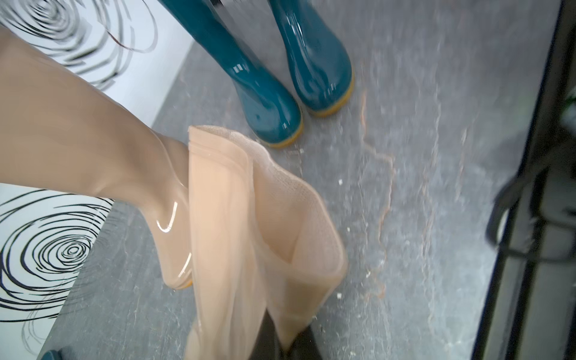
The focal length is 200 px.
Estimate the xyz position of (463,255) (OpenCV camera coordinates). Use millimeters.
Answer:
(169, 65, 192)

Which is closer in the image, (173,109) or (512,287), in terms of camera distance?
(512,287)

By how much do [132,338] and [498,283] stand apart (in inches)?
20.76

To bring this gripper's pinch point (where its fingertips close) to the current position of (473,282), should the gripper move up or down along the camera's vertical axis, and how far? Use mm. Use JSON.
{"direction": "down", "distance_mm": 35}

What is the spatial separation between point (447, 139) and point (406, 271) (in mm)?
144

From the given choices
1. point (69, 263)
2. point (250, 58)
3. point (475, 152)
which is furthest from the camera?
point (69, 263)

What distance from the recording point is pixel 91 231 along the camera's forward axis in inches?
21.24

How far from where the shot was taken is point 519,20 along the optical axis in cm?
22.6

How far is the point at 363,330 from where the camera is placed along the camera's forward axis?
0.210m

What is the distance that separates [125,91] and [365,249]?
2.157 feet

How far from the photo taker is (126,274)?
0.420 m

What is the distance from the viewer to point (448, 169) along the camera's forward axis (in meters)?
0.217

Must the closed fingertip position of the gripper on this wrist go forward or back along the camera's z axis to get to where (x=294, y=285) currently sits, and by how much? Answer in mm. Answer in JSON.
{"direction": "back", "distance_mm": 18}

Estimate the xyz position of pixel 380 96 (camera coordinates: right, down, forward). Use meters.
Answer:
(0.129, -0.109, 0.276)

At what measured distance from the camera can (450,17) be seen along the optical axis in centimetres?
26.3

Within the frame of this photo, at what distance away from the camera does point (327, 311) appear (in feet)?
0.757

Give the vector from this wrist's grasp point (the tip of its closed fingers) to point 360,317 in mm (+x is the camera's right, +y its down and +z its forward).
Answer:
(79, 85, 119)

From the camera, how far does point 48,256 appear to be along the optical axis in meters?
0.489

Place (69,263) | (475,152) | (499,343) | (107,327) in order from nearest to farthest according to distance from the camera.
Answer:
(499,343)
(475,152)
(107,327)
(69,263)

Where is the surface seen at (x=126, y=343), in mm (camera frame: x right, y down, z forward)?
(-289, 274, 363)

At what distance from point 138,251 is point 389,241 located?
0.476 m

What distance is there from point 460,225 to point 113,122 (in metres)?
0.430

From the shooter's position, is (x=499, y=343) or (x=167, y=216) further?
(x=167, y=216)

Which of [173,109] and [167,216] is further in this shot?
[173,109]

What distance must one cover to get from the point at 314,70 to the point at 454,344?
1.030 feet

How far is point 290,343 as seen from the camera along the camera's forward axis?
0.068m

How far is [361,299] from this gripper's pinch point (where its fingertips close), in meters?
0.164
